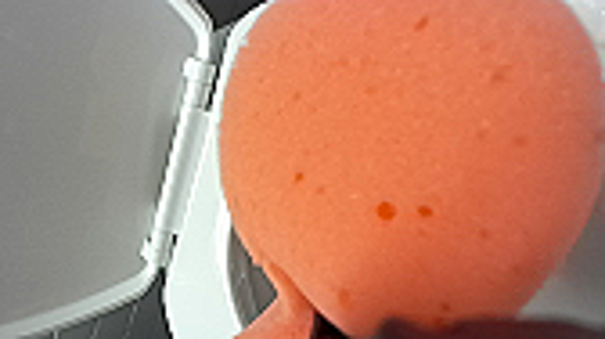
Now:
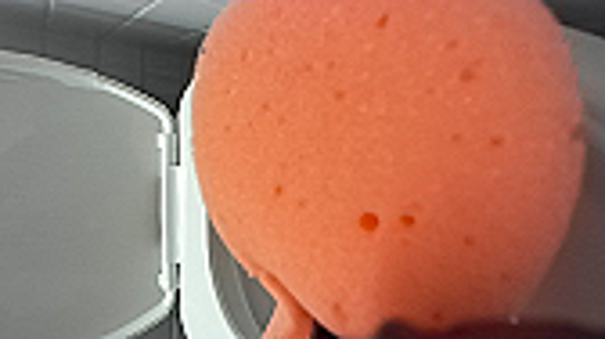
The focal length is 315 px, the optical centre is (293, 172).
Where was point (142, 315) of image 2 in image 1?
[112, 286]
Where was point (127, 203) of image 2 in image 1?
[125, 143]
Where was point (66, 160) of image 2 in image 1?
[47, 58]
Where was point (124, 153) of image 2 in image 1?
[136, 72]
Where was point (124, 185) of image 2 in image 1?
[126, 117]
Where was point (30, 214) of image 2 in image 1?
out of view
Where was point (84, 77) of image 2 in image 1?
out of view
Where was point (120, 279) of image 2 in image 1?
[94, 239]
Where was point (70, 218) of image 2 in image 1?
[37, 145]
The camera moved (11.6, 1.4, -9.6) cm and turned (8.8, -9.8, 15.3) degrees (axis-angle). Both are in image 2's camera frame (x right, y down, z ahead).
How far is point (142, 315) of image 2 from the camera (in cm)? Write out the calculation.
In image 1: (112, 286)
Lens distortion: small
Corrected for the turn = (112, 286) rotated by (-8.8, 9.8, -15.3) degrees = (208, 371)
Disparity in x = 208 - 142 = 66 px
Pixels from centre = 208 - 293 = -85 px
Depth = (focal length * move right - pixels from centre * move ahead) / disparity = (315 * 11.6 - (-85) * (-9.6)) / 66 = (3654 - 816) / 66 = 2838 / 66 = 43.0 cm
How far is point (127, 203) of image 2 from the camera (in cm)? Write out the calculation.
In image 1: (125, 143)
Lens distortion: small
Corrected for the turn = (125, 143) rotated by (-8.8, 9.8, -15.3) degrees = (192, 227)
Disparity in x = 192 - 127 = 65 px
Pixels from centre = 192 - 293 = -101 px
Depth = (focal length * move right - pixels from centre * move ahead) / disparity = (315 * 11.6 - (-101) * (-9.6)) / 65 = (3654 - 969.6) / 65 = 2684.4 / 65 = 41.3 cm
